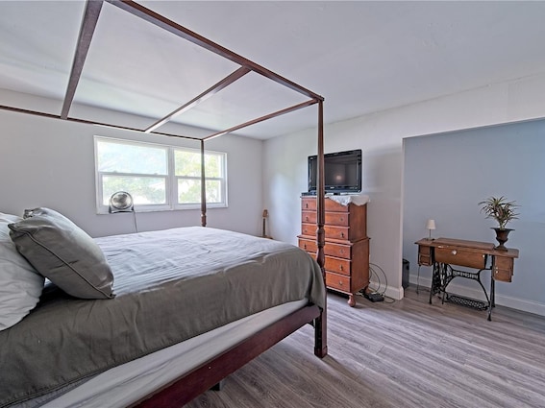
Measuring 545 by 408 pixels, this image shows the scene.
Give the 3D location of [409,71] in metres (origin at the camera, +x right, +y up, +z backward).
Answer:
(1.21, 1.17, -2.15)

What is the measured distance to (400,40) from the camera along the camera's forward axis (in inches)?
67.9

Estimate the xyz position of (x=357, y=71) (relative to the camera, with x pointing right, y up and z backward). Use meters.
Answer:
(0.75, 1.17, -2.16)

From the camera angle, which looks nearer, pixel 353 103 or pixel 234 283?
pixel 234 283

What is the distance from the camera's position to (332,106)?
9.84ft

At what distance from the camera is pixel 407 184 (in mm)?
3628

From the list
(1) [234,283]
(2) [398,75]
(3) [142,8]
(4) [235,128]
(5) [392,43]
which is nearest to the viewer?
(3) [142,8]

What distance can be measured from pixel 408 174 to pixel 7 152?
4835mm

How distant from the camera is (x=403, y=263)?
3.33 m

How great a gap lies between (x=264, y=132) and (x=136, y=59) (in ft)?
8.06

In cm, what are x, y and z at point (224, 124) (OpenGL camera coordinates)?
(-74, 123, -383)

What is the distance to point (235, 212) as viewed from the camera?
451 centimetres

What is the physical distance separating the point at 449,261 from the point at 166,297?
2.98 metres

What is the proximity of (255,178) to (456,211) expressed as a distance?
3244mm

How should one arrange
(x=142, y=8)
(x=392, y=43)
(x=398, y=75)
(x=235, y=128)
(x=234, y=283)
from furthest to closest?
(x=235, y=128)
(x=398, y=75)
(x=392, y=43)
(x=234, y=283)
(x=142, y=8)

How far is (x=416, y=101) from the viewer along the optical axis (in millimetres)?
2824

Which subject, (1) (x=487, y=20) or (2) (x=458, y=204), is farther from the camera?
(2) (x=458, y=204)

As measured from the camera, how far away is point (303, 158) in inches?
162

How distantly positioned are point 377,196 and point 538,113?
1.63m

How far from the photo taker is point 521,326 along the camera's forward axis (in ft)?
7.71

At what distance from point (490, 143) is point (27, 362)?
13.9ft

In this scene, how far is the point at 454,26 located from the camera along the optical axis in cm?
157

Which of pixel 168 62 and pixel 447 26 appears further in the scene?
pixel 168 62
